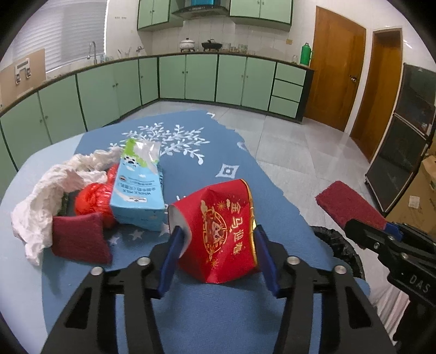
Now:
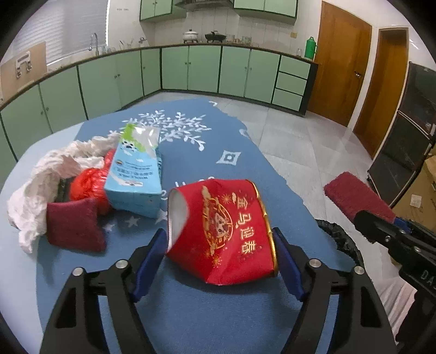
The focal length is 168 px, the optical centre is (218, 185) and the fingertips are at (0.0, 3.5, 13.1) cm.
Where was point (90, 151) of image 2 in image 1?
[92, 164]
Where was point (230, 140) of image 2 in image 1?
[228, 153]
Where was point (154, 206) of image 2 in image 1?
[157, 220]
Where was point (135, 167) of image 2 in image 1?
[138, 183]
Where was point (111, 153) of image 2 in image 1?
[114, 169]
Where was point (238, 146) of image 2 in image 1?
[236, 159]
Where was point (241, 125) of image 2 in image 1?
[238, 138]
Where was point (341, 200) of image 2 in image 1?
[332, 209]
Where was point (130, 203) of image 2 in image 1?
[135, 218]
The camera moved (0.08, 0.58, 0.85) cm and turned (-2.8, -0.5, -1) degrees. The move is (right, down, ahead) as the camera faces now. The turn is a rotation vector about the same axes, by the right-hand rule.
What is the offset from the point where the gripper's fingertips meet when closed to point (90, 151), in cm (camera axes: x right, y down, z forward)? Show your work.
Match in image 1: (92, 164)
Lens distortion: too large to triangulate
Depth by eye ≈ 17.8 cm
Right of the camera ≈ -17.7 cm
Down from the camera ≈ -4.7 cm
From the fingertips = (right, down, depth) - fingertips = (-17.7, -4.7, 17.8) - (0.0, 3.5, 13.1) = (-17.7, -8.2, 4.7) cm
Would the fingertips close on that exact spot? no
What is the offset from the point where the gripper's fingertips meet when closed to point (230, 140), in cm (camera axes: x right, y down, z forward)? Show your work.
Match in image 1: (228, 153)
Lens distortion: small
Without the rotation = (228, 153) rotated by (2.8, 0.5, 1) degrees = (230, 145)
Shift in y = 145 - 140 = 5 px, too small to triangulate
Depth by eye ≈ 23.4 cm
Right of the camera ≈ 1.8 cm
Down from the camera ≈ -6.5 cm
From the fingertips = (right, down, depth) - fingertips = (1.8, -6.5, 23.4) - (0.0, 3.5, 13.1) = (1.8, -10.0, 10.3) cm
Would the fingertips close on that exact spot? no
